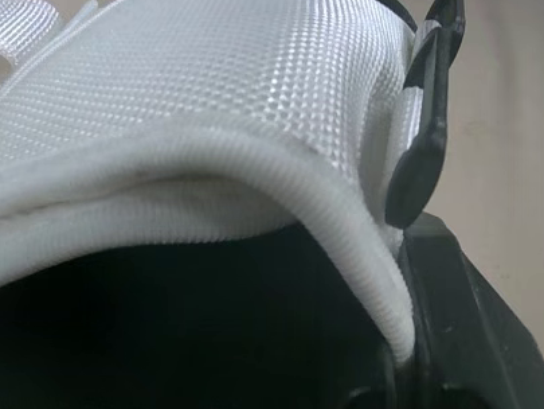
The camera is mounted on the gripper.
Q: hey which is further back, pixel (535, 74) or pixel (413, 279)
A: pixel (535, 74)
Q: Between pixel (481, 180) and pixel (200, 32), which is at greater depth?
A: pixel (481, 180)
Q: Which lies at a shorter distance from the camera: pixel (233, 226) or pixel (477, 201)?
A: pixel (233, 226)
